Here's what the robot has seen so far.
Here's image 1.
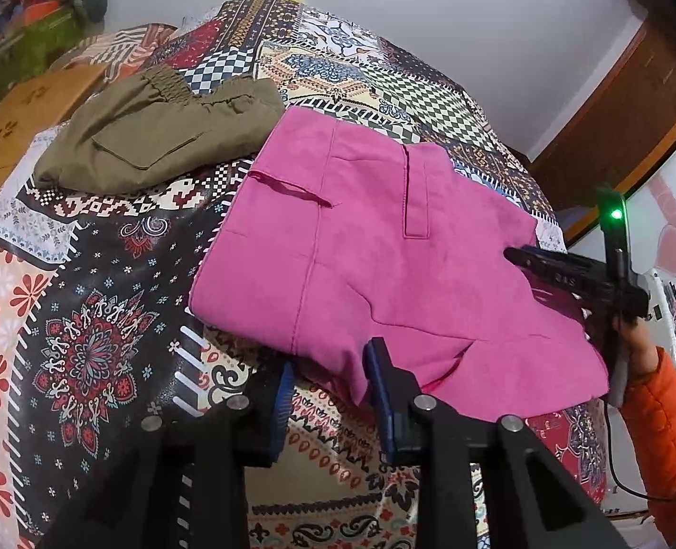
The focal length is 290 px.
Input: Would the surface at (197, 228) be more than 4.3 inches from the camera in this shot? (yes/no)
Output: Yes
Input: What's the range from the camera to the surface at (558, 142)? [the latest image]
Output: Roughly 62.6 inches
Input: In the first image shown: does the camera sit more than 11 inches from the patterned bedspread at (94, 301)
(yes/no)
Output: No
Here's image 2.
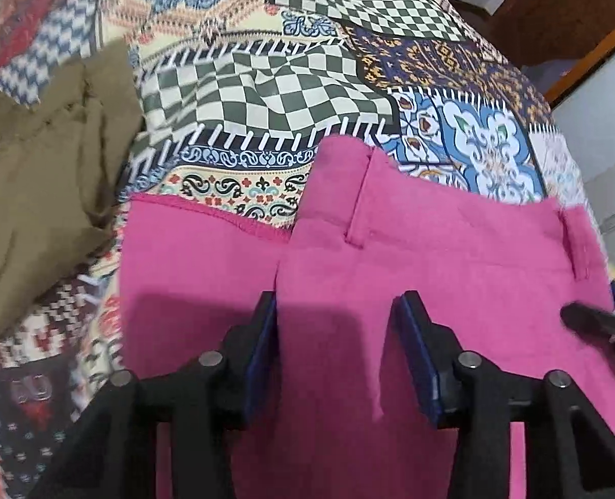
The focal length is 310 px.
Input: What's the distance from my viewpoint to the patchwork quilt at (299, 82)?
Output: Roughly 7.4 inches
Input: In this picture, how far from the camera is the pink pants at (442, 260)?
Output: Roughly 5.0 inches
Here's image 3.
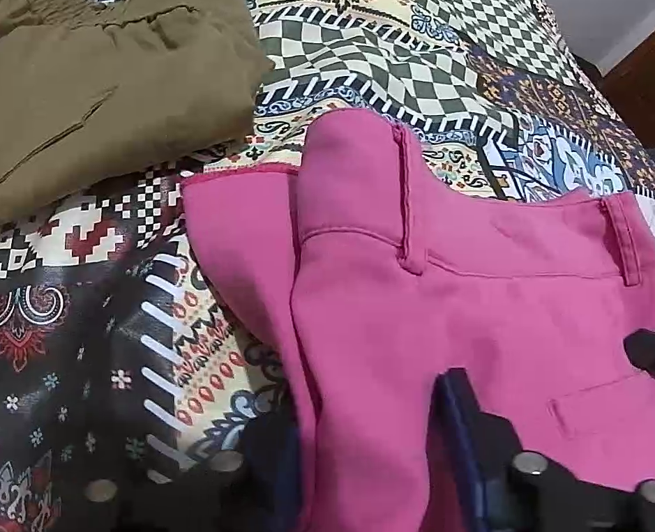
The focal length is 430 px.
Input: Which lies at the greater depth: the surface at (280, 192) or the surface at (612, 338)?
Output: The surface at (612, 338)
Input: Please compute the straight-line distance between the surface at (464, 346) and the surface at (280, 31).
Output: Roughly 9.0 inches
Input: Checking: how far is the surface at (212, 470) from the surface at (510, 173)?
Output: Roughly 9.2 inches
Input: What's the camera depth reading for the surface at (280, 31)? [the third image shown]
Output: Roughly 9.8 inches
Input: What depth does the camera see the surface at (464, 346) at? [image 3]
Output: Roughly 4.8 inches
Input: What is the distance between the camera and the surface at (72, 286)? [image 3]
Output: Roughly 5.8 inches
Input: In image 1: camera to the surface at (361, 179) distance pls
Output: Roughly 7.1 inches
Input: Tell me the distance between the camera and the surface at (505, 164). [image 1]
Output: Roughly 17.4 inches
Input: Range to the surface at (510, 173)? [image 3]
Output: Roughly 9.5 inches
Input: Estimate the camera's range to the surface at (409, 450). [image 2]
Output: Roughly 3.5 inches
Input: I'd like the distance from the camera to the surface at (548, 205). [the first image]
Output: Roughly 16.0 inches
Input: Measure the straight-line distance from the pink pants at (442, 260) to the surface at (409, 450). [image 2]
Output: Roughly 3.2 inches
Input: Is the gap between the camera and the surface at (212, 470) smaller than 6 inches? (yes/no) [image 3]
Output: Yes
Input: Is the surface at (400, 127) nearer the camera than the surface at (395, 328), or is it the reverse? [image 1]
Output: The surface at (395, 328)
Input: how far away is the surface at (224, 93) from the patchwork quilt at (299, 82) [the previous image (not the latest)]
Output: Roughly 2.2 inches
